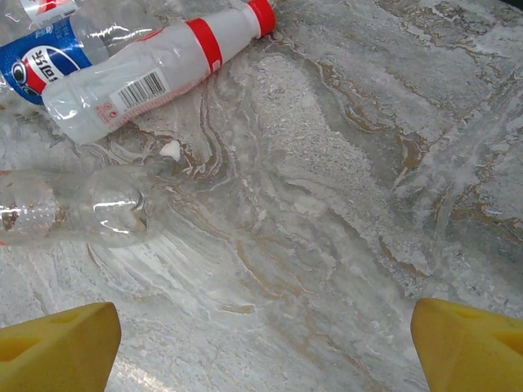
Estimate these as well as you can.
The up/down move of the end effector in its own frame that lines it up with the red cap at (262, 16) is 9.6 cm up.
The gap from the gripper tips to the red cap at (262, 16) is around 26.6 cm.
